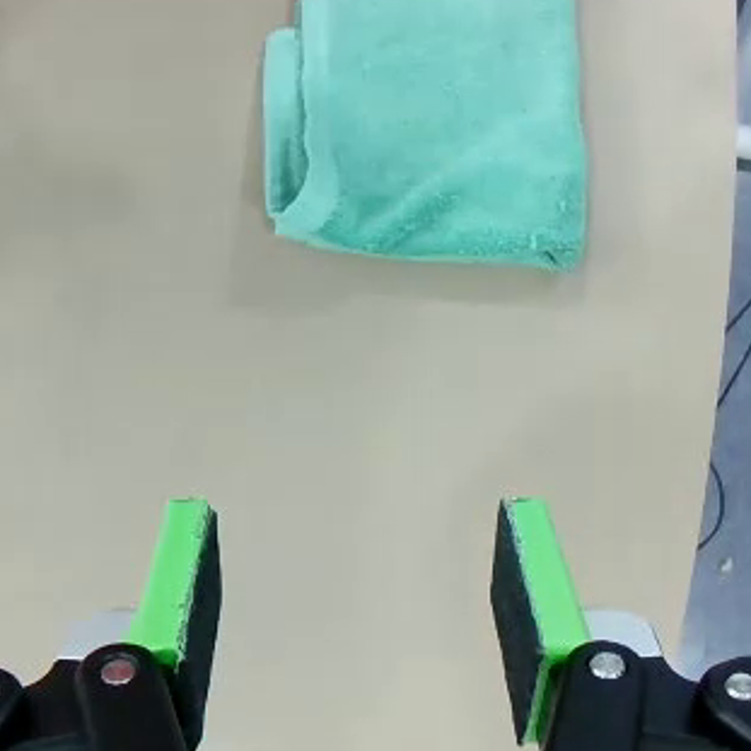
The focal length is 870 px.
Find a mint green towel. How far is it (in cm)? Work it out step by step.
Position in the image: (423, 83)
Edges: (264, 109), (578, 109)
Size in the image = 578 - 264 = 314 px
True size ~ 17.5 cm
Distance = focal length * true size / size in the image = 870 * 17.5 / 314 = 48.5 cm
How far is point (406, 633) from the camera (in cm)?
44.9
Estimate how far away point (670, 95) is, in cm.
48.2
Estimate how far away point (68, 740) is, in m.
0.094
